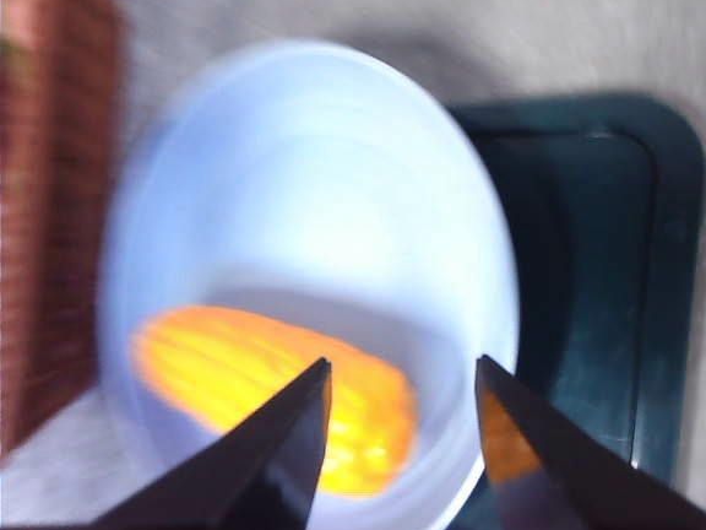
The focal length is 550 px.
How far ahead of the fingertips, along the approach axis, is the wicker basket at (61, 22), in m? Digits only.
0.198
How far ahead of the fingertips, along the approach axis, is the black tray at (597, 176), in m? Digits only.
0.062
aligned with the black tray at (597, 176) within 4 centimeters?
no
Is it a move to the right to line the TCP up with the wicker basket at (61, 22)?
no
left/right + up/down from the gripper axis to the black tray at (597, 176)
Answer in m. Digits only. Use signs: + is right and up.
[0.059, 0.029]
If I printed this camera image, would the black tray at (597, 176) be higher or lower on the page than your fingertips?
higher
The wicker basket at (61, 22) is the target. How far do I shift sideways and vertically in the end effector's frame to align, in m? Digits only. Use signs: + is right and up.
[-0.173, 0.074]
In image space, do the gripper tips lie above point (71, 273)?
no
